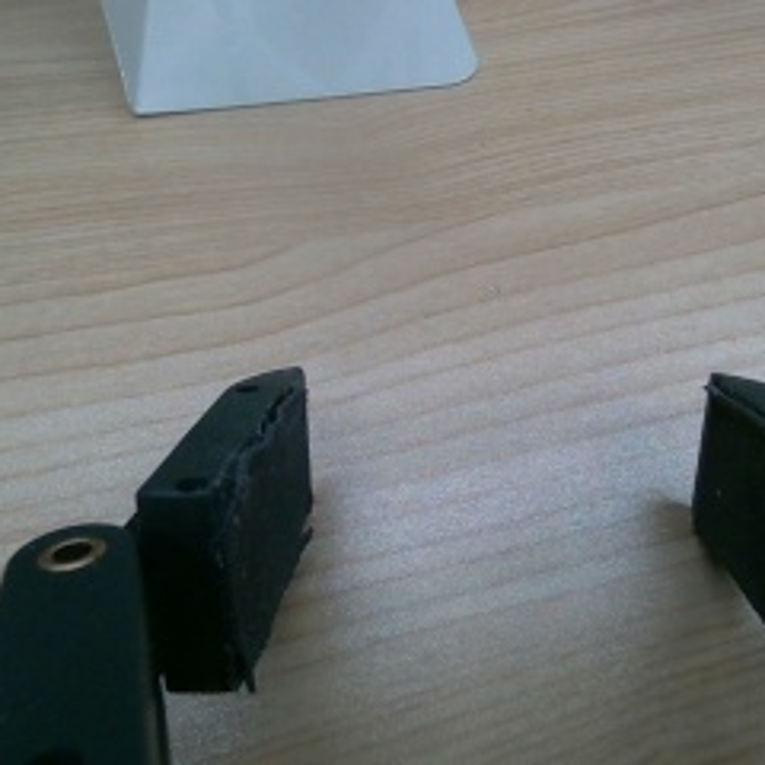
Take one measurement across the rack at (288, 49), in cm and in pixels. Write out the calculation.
Actual size ~ 8.9 cm
Edge pixels: (116, 57), (476, 57)
Apparent size = 476 - 116 = 360 px
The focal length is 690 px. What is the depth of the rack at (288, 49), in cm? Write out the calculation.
Depth = focal length * actual size / apparent size = 690 * 8.9 / 360 = 17.1 cm
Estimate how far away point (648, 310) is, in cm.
13.0
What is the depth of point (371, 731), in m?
0.090
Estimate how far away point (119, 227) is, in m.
0.142
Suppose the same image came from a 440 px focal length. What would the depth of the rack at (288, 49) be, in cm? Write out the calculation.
Depth = focal length * actual size / apparent size = 440 * 8.9 / 360 = 10.9 cm
